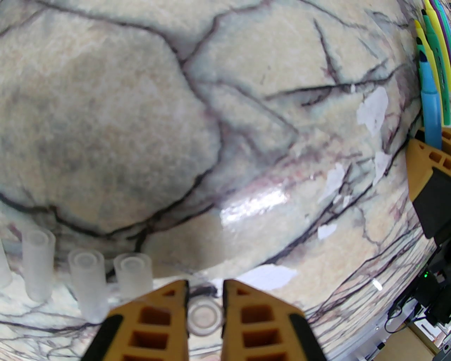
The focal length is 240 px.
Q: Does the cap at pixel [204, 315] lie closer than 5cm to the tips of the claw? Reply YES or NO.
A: YES
